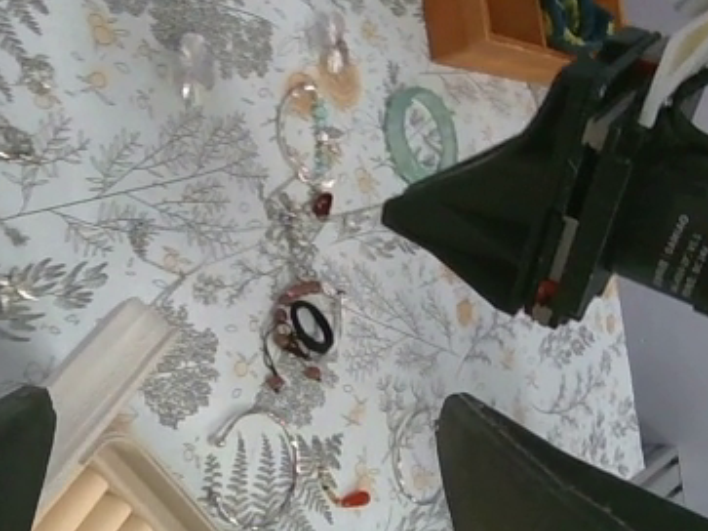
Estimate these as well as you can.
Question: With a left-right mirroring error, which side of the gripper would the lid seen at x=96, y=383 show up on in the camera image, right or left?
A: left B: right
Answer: B

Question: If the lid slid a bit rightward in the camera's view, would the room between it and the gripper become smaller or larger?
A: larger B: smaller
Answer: B

